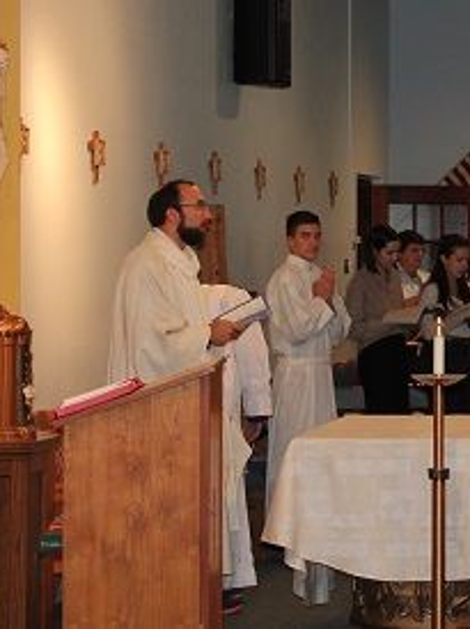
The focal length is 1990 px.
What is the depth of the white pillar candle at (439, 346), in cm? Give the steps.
Edge pixels: (439, 316), (439, 376)
Actual span ≈ 19.3 cm
Span in pixels = 376 − 316 = 60 px
Distance from the camera = focal length × actual span ÷ span in pixels = 1990 × 19.3 ÷ 60 = 640.1 cm
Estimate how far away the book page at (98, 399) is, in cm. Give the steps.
Edge pixels: (55, 412), (141, 380)
Actual span ≈ 27.7 cm
Span in pixels = √((141 − 55)² + (412 − 380)²) = 92 px
Distance from the camera = focal length × actual span ÷ span in pixels = 1990 × 27.7 ÷ 92 = 599.2 cm
